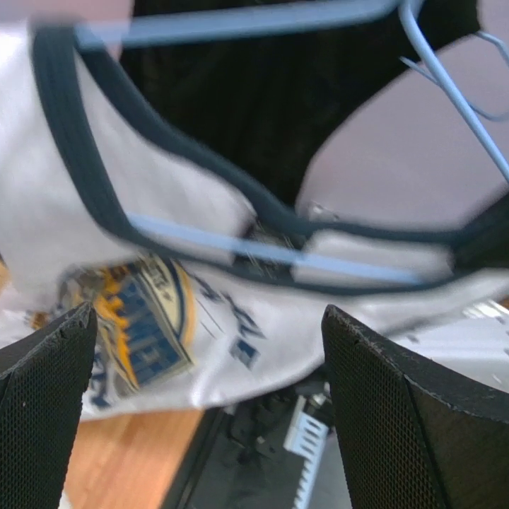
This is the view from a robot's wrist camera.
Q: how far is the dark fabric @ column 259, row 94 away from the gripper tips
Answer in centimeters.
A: ~33.0 cm
